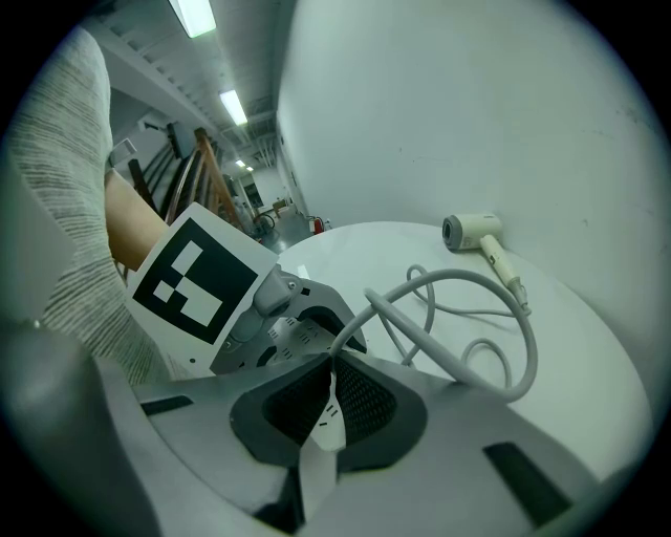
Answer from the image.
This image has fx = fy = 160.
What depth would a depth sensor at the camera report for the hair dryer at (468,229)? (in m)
0.25

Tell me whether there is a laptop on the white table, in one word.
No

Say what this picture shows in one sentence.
A fisheye view from a grey gripper shows a cable in front of it and a pale hair dryer lying on a white table against a plain wall.

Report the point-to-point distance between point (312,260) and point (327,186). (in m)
1.12

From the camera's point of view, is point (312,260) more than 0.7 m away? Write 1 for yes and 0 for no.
0

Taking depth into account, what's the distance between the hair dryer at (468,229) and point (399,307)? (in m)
0.21

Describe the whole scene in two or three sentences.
A grey gripper fills the bottom of a fisheye view, with a black-and-white square marker attached to a device beside it. Beyond it, a hair dryer and its looped cord rest on a white, rounded table next to a pale wall. On the left are a person's arm and light striped clothing, with a corridor lit by ceiling lights stretching into the background.

